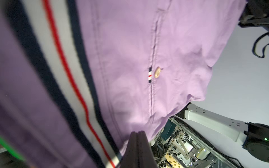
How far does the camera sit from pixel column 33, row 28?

Approximately 0.039 meters

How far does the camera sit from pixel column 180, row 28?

Approximately 0.102 meters

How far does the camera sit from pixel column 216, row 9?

Approximately 0.134 meters

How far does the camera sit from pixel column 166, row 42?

Approximately 0.097 meters

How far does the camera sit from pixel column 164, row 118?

Approximately 0.167 meters

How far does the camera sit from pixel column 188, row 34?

Approximately 0.119 meters

